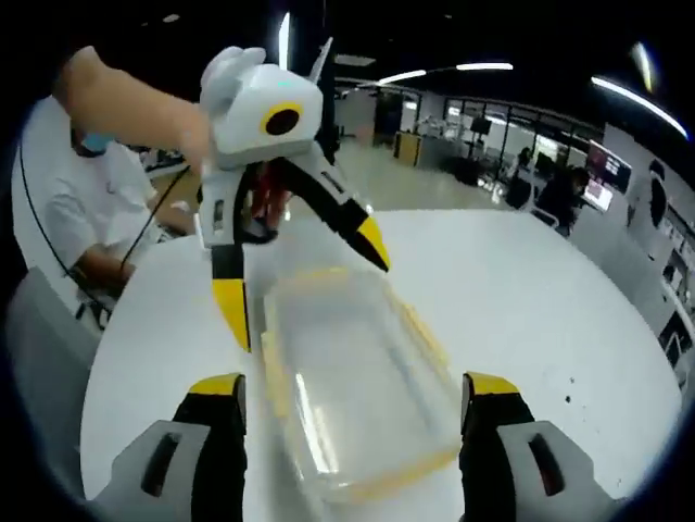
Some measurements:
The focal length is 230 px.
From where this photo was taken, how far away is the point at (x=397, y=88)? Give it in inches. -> 154 inches.
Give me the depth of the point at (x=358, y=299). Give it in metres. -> 0.29 metres.
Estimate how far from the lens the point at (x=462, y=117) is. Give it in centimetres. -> 370 centimetres.
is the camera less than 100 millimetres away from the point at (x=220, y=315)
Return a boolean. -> False
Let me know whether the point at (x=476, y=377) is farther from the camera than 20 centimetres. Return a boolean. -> False
